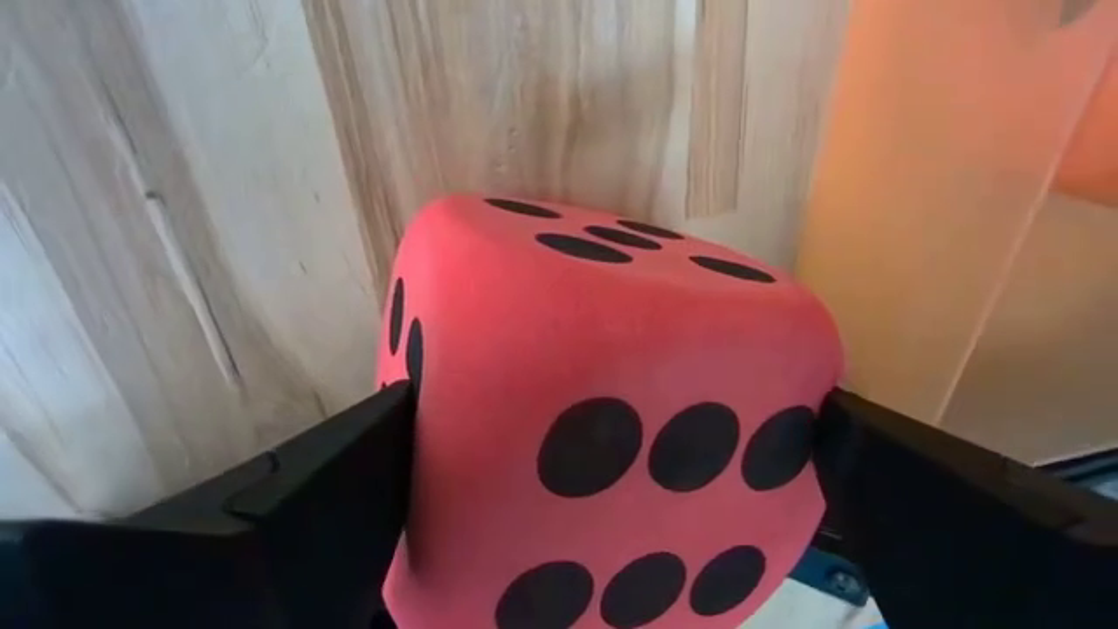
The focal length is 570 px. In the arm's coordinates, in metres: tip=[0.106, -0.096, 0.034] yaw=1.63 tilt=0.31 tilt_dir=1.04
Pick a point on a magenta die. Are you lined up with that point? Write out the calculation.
Magenta die: at (601, 420)
Going straight down, the gripper lands at: (615, 417)
Gap right in the picture ≈ -0.010 m
Gap up in the picture ≈ 0.019 m
Picture right, in the arm's axes = (cos(yaw), sin(yaw)) = (cos(1.63), sin(1.63)) = (-0.059, 0.998)
Picture up, in the arm's axes = (-sin(yaw), cos(yaw)) = (-0.998, -0.059)
Move = gap right · picture right + gap up · picture up = -0.010 · (-0.059, 0.998) + 0.019 · (-0.998, -0.059) = (-0.018, -0.011) m
Goal = tip + move = (0.106, -0.096) + (-0.018, -0.011) = (0.088, -0.107) m
Length of the move = √((-0.018)² + (-0.011)²) = 0.021 m
Lined up (within 0.02 m)? 0.021 ≥ 0.02, so no
